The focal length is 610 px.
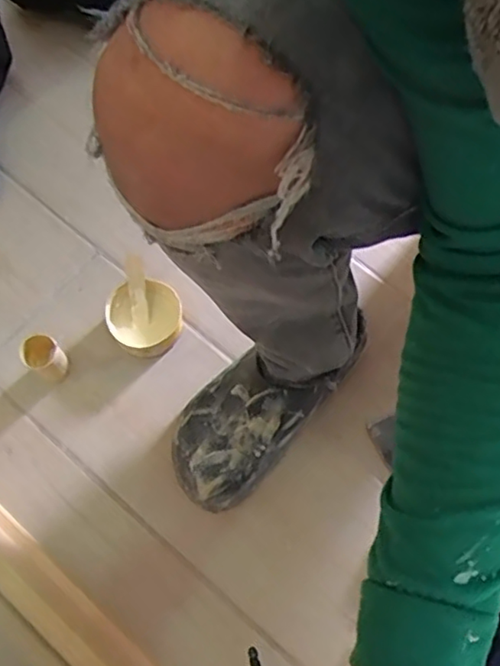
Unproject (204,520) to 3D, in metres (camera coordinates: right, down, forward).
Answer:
(-0.048, 0.199, 0.643)

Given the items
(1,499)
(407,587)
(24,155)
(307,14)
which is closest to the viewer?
(307,14)

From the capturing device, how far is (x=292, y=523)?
65.7 cm

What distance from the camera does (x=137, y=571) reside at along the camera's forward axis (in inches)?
24.61

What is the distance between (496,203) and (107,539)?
524mm

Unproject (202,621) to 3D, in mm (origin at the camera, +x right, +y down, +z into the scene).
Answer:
(-48, 289, 607)

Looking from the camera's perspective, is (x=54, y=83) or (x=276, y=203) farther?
(x=54, y=83)

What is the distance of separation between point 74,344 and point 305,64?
1.717ft

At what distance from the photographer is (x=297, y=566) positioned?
25.31 inches

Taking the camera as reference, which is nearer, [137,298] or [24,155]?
[137,298]

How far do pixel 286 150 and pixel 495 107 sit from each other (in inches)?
3.67

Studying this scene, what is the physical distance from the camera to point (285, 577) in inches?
25.11

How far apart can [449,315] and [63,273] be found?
512 mm

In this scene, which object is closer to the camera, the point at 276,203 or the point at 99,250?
the point at 276,203

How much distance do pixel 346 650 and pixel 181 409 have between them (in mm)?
306

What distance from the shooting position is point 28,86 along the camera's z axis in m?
0.832

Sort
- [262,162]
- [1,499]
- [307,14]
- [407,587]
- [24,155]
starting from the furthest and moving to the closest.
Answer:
[24,155] > [1,499] > [407,587] > [262,162] > [307,14]

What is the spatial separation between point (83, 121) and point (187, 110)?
71.7cm

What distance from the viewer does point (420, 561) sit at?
0.977 ft

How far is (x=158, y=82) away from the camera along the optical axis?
0.251 m

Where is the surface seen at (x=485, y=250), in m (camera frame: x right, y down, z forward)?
(0.118, -0.041, 0.306)

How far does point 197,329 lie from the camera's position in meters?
0.720

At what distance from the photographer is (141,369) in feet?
2.351
